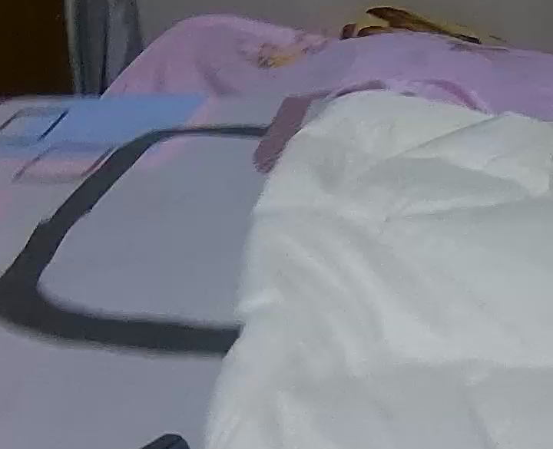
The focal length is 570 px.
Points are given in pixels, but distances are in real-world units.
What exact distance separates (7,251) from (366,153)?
0.755 feet

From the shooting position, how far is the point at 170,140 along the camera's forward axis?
46.5 cm

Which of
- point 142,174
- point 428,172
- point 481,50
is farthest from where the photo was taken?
point 481,50

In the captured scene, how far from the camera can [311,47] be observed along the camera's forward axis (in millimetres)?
963

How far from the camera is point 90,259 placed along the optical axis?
328 mm

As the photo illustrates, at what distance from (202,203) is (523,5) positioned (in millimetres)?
1620

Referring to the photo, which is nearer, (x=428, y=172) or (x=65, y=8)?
(x=428, y=172)

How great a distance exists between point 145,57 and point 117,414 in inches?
37.45

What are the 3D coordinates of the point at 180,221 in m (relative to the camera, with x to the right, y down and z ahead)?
(-0.061, -0.003, 0.361)

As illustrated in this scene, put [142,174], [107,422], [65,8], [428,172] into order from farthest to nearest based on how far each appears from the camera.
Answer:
[65,8]
[142,174]
[428,172]
[107,422]

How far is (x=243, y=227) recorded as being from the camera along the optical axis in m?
0.352

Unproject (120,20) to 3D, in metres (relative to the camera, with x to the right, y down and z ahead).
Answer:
(-0.498, -0.636, 1.659)

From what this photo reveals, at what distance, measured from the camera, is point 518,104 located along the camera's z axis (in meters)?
0.624

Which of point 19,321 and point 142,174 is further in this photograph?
point 142,174

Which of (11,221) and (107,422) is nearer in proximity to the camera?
(107,422)

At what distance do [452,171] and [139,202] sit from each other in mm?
210

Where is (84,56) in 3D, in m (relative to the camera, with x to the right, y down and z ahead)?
(-0.612, -0.533, 1.679)

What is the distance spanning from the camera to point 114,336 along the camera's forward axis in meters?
0.275

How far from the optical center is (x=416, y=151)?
29.3 cm

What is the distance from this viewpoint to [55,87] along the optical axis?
1.821 m

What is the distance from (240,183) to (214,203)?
0.098 feet

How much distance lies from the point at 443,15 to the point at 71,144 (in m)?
1.491

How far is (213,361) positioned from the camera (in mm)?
259
